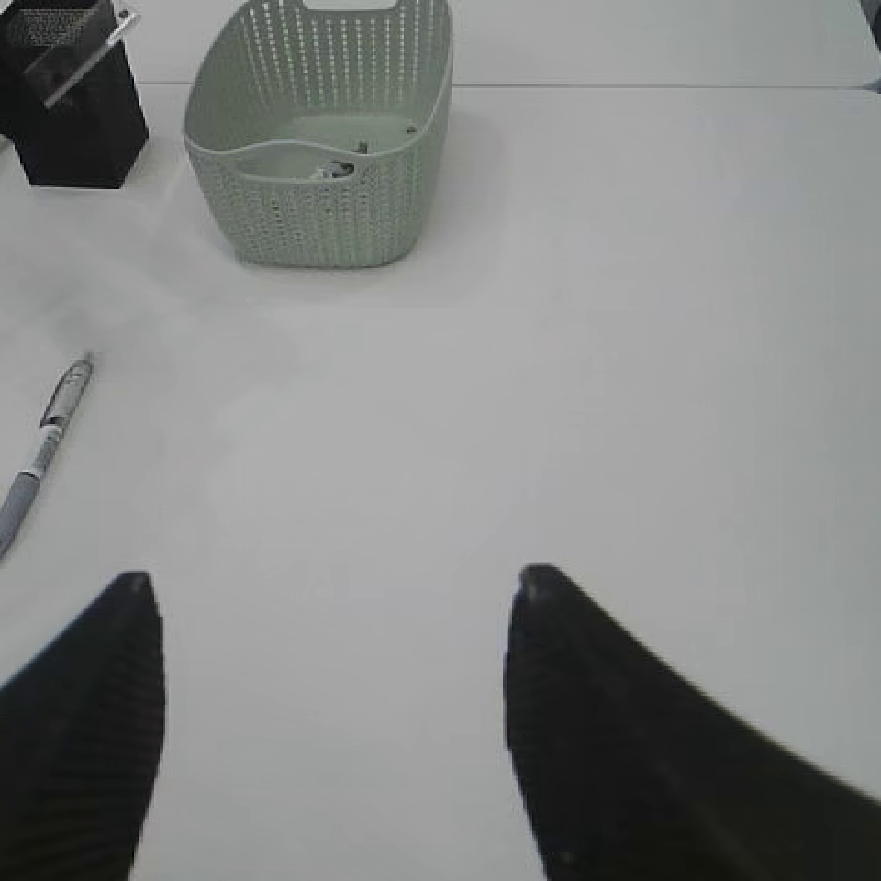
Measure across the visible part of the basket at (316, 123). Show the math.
Physical size ~ 15.6 cm
Opposite edges: (186, 133), (445, 133)
Apparent size = 445 - 186 = 259 px
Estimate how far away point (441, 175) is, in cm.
63.3
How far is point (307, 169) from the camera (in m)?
0.509
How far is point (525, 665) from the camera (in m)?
0.109
